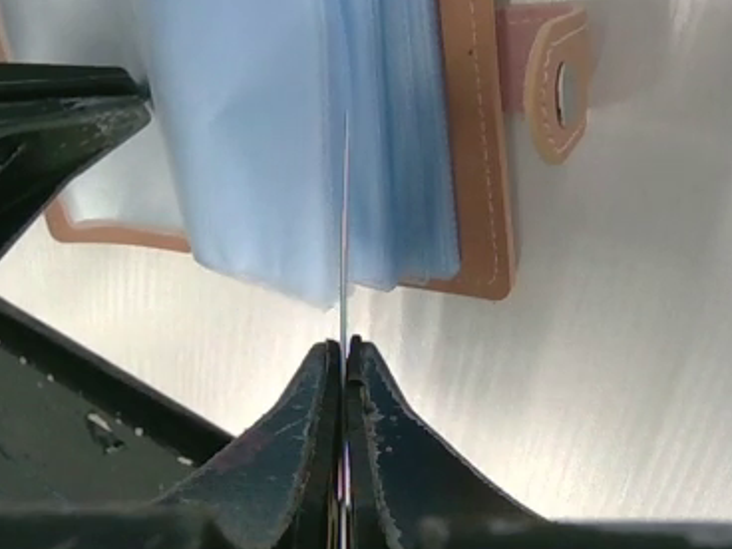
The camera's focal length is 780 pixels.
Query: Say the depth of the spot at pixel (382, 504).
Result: 7.5 centimetres from the camera.
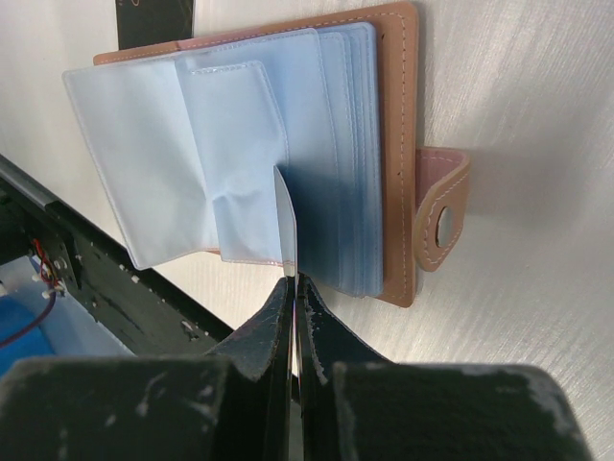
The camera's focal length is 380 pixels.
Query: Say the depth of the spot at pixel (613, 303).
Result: 10.6 centimetres from the camera.
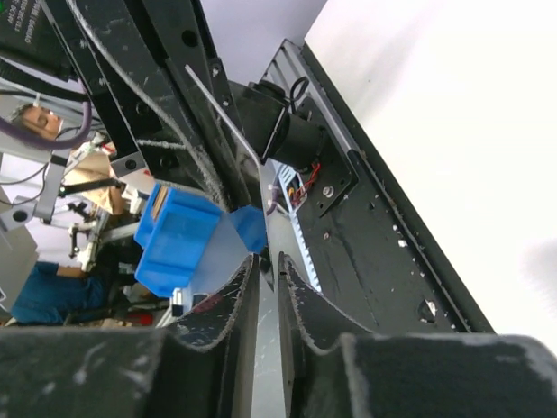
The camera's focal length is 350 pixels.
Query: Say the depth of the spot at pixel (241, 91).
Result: 37.4 centimetres from the camera.
